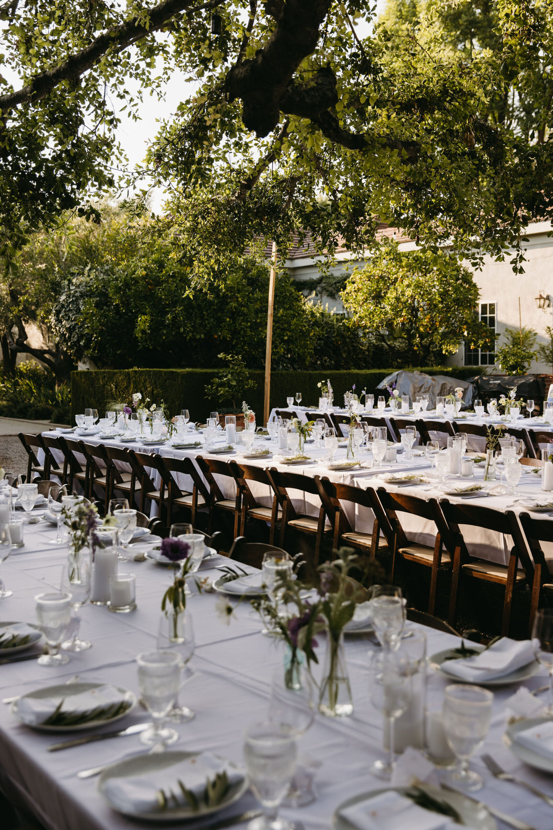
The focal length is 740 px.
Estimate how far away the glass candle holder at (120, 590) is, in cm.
269.3
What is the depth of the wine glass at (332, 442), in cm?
608.2
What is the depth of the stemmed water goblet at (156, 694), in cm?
164.7
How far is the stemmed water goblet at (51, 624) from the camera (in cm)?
212.7
